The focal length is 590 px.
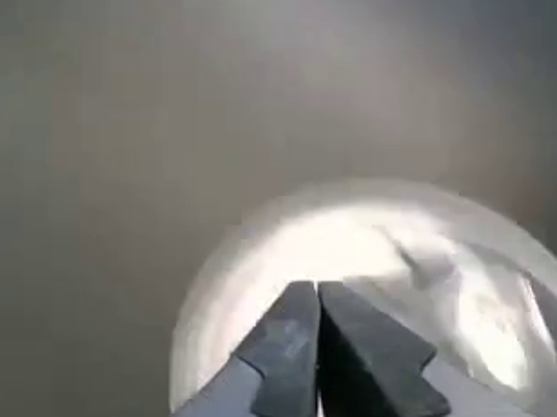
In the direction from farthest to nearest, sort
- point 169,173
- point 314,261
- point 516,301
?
point 169,173 → point 314,261 → point 516,301

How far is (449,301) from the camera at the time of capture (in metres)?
0.132

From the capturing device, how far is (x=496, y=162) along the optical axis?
5.32 inches

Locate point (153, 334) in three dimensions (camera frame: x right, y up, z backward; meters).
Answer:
(-0.037, -0.037, -0.172)

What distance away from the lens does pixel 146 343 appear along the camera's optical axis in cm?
17.3

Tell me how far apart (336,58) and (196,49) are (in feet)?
0.136

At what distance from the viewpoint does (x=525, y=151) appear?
133 millimetres

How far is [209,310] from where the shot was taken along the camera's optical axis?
164 mm

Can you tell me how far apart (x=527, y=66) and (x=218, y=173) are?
0.082 meters

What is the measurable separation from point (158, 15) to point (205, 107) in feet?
0.105

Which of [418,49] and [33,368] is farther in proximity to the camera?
[33,368]

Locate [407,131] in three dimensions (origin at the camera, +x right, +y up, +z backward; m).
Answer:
(0.031, 0.019, -0.143)

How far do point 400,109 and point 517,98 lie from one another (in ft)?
0.087

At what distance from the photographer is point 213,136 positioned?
0.536ft

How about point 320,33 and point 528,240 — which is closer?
point 528,240

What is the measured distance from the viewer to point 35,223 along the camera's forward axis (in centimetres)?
18.9

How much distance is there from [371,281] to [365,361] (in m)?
0.068

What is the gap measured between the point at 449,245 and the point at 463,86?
3.8 centimetres

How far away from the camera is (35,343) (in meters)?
0.190

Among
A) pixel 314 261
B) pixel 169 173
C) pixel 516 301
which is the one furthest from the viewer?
pixel 169 173

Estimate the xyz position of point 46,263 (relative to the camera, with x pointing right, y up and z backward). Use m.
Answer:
(-0.075, -0.018, -0.187)

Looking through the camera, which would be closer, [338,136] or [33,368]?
[338,136]

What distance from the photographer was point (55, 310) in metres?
0.186
